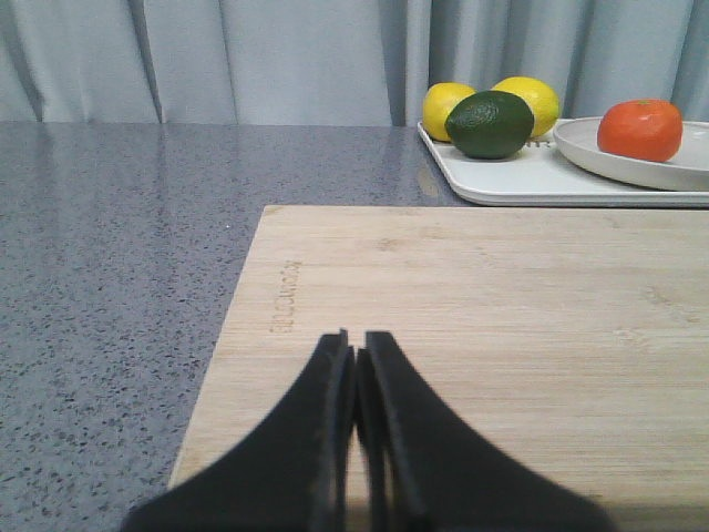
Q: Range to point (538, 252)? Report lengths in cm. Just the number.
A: 32.0
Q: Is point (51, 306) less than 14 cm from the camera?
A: no
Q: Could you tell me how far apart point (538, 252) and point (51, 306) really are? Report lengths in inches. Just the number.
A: 10.6
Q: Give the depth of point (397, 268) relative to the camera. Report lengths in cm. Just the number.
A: 29.7
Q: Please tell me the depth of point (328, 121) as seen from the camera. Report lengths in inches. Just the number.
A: 26.6
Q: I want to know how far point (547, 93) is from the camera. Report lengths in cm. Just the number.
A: 58.4
